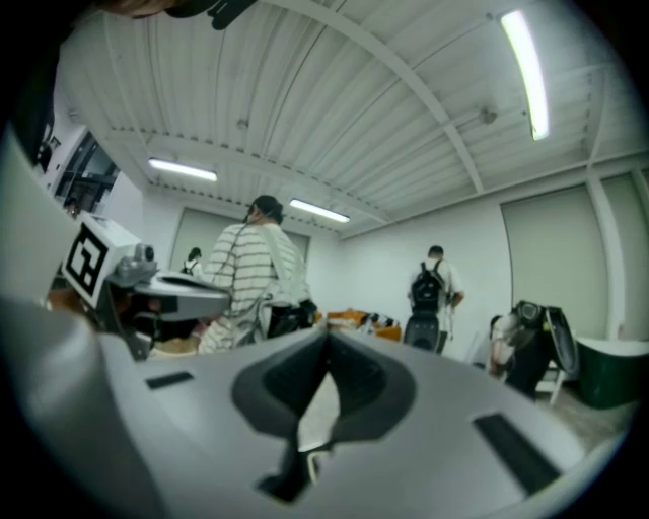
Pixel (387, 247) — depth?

134.5 in.

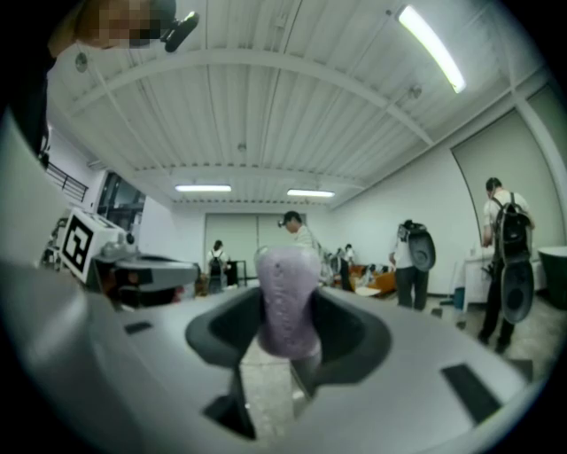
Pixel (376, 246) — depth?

124.2 in.

